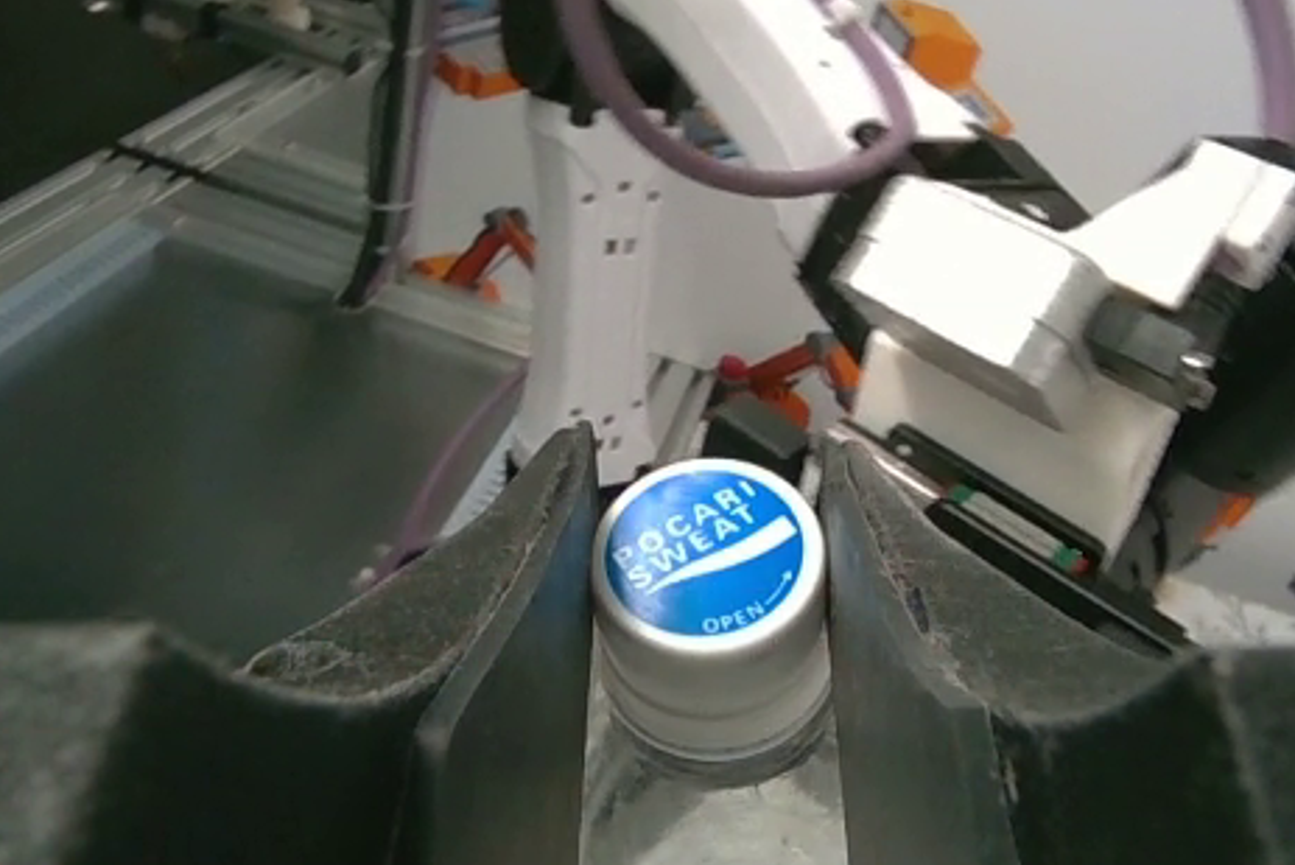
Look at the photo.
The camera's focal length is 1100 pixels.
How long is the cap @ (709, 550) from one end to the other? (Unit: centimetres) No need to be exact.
4 cm
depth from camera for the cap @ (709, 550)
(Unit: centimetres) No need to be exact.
13 cm
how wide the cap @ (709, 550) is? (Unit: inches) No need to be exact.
1 in
